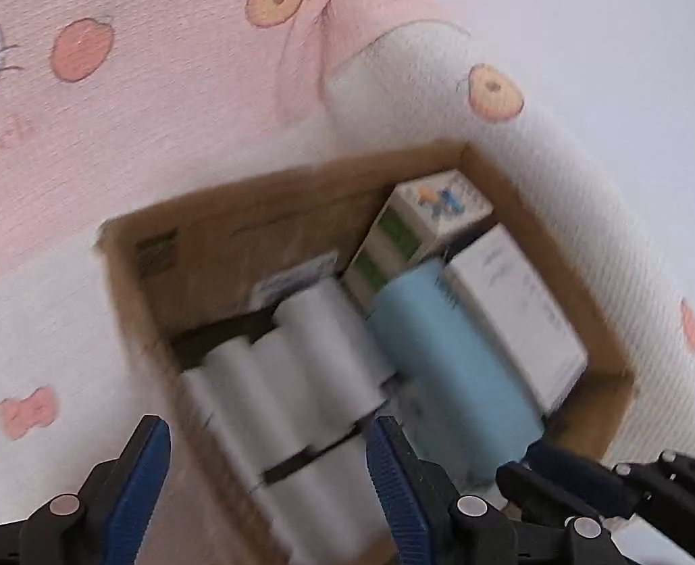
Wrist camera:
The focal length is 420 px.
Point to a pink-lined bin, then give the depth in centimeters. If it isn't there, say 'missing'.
missing
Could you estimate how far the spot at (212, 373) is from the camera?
The photo places the spot at (212, 373) at a depth of 30.0 centimetres.
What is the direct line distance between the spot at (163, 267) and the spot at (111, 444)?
The spot at (111, 444) lies at a distance from the spot at (163, 267) of about 16.9 centimetres.
